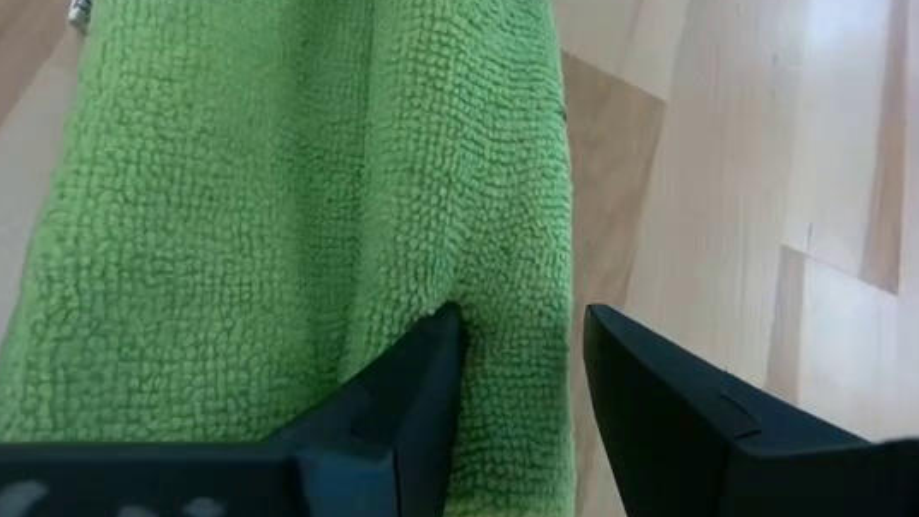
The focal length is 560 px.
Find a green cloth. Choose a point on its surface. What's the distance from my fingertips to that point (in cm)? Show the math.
Where the fingertips would meet: at (516, 332), depth: about 11.0 cm
Green cloth: at (257, 178), depth: about 11.8 cm
Forward = object depth - fingertip depth = 11.8 - 11.0 = 0.8 cm
Right of the fingertips: about -5.4 cm
Down from the fingertips: about -3.1 cm
Total distance = sqrt(forward^2 + right^2 + down^2) = sqrt(0.8^2 + (-5.4)^2 + (-3.1)^2) = 6.3 cm
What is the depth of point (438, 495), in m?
0.084
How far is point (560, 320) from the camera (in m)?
0.108
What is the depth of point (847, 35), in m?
0.189
